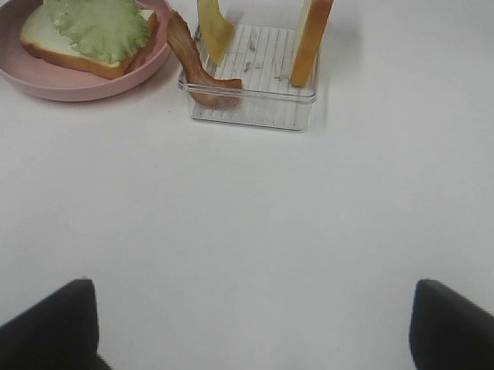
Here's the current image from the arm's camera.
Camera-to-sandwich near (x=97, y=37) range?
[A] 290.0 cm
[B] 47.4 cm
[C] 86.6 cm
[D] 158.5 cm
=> [B] 47.4 cm
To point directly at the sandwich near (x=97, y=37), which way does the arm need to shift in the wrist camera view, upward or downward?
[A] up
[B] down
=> [A] up
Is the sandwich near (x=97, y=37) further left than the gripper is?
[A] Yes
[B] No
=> [A] Yes
